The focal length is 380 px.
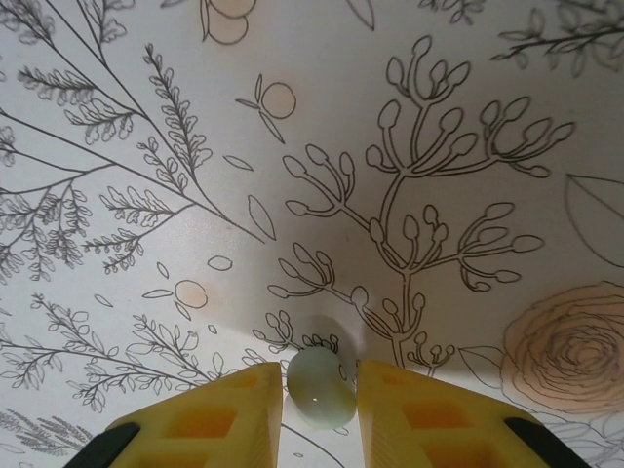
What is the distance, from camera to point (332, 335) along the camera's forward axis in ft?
0.319

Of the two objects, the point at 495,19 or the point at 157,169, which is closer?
the point at 495,19

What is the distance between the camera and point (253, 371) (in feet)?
0.277

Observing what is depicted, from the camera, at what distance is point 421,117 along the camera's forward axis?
71 millimetres

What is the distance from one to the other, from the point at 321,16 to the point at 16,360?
140mm

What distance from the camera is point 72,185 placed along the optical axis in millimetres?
91

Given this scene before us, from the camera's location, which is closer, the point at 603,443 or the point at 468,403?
the point at 468,403

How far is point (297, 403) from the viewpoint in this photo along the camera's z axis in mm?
96

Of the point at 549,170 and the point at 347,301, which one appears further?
the point at 347,301

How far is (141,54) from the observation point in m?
0.075

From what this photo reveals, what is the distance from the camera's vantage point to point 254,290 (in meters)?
0.095

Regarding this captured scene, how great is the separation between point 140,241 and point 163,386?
0.051 metres

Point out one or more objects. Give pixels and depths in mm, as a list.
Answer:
- pale-green oval plastic earbud (320, 388): 92 mm

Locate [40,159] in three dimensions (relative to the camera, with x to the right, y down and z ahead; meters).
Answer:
(-0.065, -0.018, 0.089)

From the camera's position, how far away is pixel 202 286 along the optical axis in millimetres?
98

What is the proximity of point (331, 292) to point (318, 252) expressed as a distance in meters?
0.011

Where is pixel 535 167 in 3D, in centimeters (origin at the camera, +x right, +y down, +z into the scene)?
(4.2, -1.3, 7.2)

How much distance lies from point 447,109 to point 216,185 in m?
0.050
